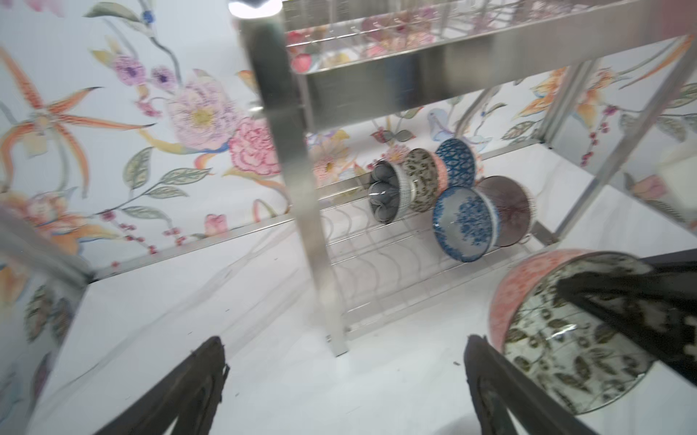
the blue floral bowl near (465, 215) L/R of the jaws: right
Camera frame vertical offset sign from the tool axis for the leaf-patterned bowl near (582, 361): down
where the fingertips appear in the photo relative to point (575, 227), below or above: below
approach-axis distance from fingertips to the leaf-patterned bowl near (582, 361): 2 in
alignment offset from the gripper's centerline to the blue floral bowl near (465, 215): right: 9 in and down: 4 in
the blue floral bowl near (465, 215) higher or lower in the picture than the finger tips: higher
